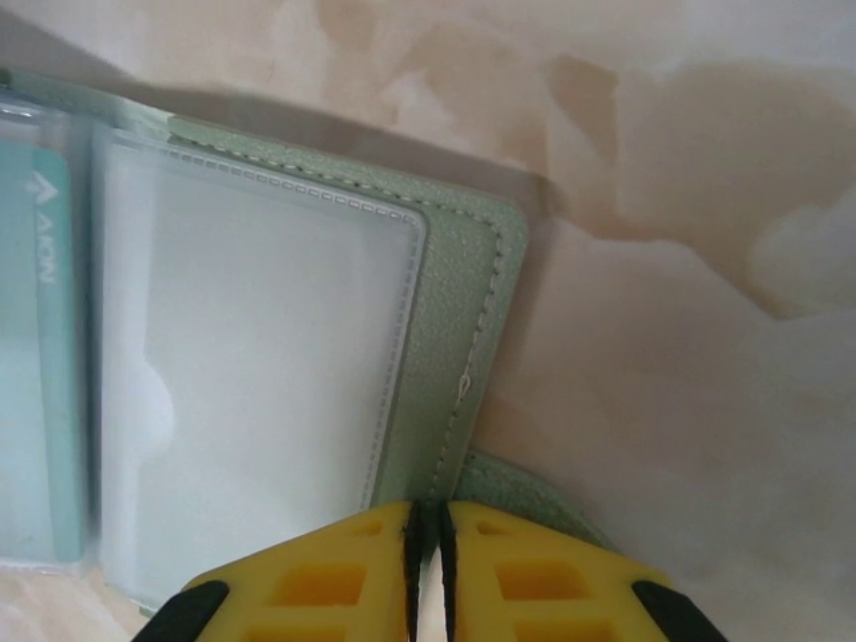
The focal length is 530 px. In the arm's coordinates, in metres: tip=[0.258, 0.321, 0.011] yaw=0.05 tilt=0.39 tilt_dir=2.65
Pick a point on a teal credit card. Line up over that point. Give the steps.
Teal credit card: at (43, 471)
Spot straight below the gripper: (431, 525)
Gap right in the picture ~ -0.081 m
Gap up in the picture ~ 0.001 m
Picture right, in the arm's axes = (cos(yaw), sin(yaw)) = (cos(0.05), sin(0.05)) = (0.999, 0.050)
Picture up, in the arm's axes = (-sin(yaw), cos(yaw)) = (-0.050, 0.999)
Move = gap right * picture right + gap up * picture up = -0.081 * (0.999, 0.050) + 0.001 * (-0.050, 0.999) = (-0.081, -0.003) m
New position = tip + move = (0.258, 0.321) + (-0.081, -0.003) = (0.177, 0.318) m
Length of the move = sqrt((-0.081)**2 + (-0.003)**2) = 0.081 m
Already lined up (within 0.02 m)? 0.081 >= 0.02, so no
